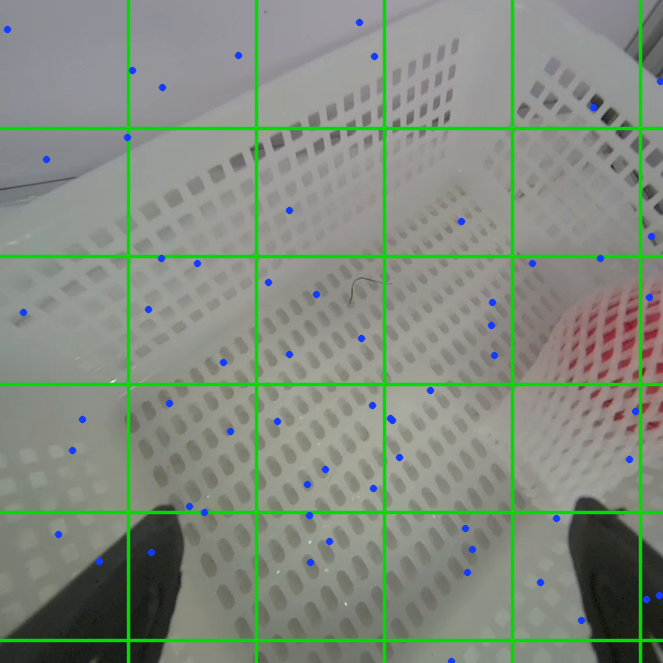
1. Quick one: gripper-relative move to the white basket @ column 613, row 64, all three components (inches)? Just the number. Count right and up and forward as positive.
[4.9, 3.6, 6.9]
